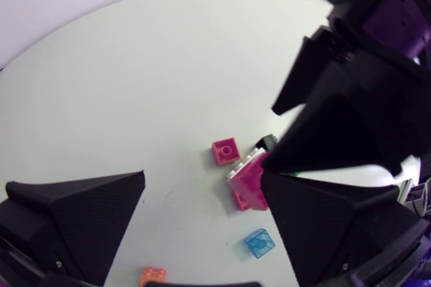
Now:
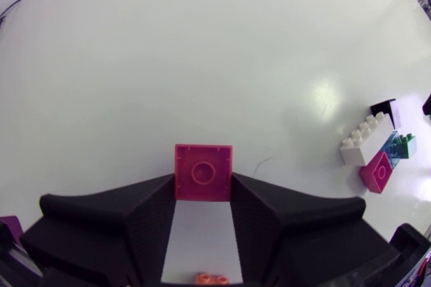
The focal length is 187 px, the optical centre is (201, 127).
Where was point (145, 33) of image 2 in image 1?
[98, 122]
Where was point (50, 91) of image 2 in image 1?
[43, 158]
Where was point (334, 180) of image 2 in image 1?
[224, 200]
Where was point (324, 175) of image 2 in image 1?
[215, 198]
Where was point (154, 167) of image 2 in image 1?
hidden
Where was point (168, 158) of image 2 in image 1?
hidden
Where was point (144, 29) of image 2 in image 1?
[97, 120]
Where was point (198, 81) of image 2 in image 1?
[128, 152]
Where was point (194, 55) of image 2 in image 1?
[125, 136]
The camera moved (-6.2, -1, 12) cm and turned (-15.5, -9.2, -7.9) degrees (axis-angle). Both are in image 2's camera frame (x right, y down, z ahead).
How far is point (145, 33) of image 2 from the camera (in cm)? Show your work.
Match in image 1: (98, 122)
Lens distortion: too large to triangulate
Estimated depth ≈ 16.9 cm
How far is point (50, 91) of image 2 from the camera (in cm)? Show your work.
Match in image 1: (43, 158)
Lens distortion: too large to triangulate
Estimated depth ≈ 16.9 cm
